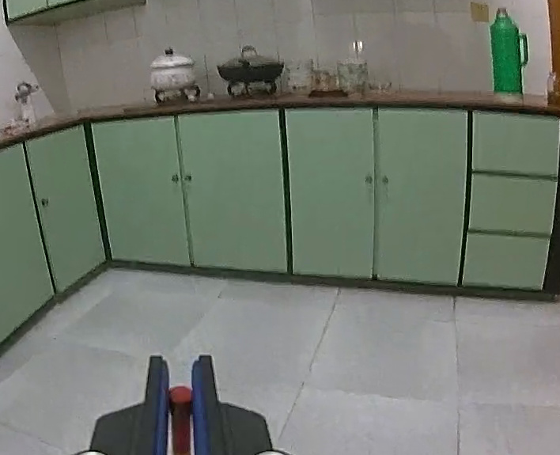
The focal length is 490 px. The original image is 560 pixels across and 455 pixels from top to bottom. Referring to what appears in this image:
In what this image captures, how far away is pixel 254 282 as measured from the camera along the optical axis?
216.5 cm

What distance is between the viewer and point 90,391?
141.9cm

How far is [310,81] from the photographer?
1.960 meters

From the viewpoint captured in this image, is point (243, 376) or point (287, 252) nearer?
point (243, 376)

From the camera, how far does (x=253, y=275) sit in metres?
2.220

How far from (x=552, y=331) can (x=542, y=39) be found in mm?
1321

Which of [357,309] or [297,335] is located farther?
[357,309]

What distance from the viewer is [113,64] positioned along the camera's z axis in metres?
2.582

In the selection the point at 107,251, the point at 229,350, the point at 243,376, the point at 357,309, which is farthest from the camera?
the point at 107,251

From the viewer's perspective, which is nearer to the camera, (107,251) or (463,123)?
(463,123)

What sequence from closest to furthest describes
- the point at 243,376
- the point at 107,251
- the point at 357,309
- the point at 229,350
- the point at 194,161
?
the point at 243,376 → the point at 229,350 → the point at 357,309 → the point at 194,161 → the point at 107,251

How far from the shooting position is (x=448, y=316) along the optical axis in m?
1.805

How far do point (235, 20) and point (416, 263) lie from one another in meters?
1.473

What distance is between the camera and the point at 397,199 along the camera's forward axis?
6.171 feet

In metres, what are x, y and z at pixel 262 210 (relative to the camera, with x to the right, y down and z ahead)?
(-0.071, -0.070, 2.054)

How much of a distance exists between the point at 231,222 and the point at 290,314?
49.9 centimetres

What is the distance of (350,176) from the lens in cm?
190.0

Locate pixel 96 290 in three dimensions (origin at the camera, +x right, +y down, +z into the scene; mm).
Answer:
(-853, 291, 2135)

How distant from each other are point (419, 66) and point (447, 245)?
0.885 metres

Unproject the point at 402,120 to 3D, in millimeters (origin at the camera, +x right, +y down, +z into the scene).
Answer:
(471, -399, 1768)

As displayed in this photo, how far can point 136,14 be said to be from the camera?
2.442m

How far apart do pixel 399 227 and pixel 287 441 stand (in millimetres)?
1003

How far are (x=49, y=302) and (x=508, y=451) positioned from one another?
193.6 cm
